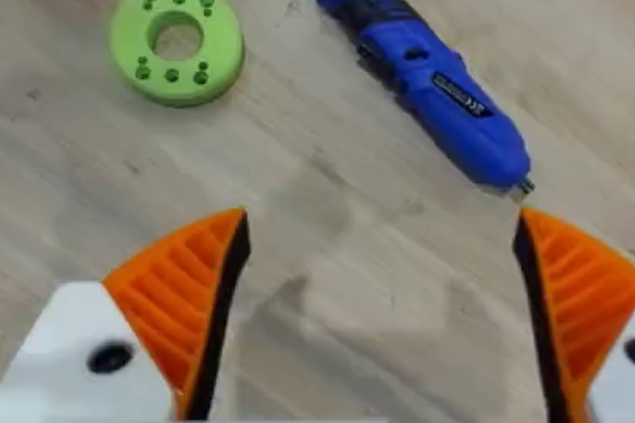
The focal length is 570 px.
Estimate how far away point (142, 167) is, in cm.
39.5
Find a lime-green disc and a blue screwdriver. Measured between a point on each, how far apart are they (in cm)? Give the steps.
Lime-green disc: pixel (181, 83), depth ≈ 38.9 cm
Blue screwdriver: pixel (406, 56), depth ≈ 40.0 cm
Offset in the image plane ≈ 15.6 cm
Depth offset = 40.0 - 38.9 = 1.1 cm
Distance = √(offset in the image plane² + depth offset²) = √(15.6² + 1.1²) = 15.6 cm
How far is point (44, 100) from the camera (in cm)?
39.2
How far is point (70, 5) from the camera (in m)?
0.41
